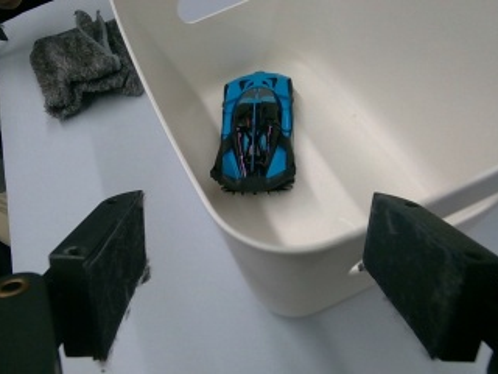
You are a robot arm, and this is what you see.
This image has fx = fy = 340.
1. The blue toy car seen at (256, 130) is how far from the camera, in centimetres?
It's about 29.1 centimetres away.
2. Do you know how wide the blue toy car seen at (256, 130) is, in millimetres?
61 millimetres or so.
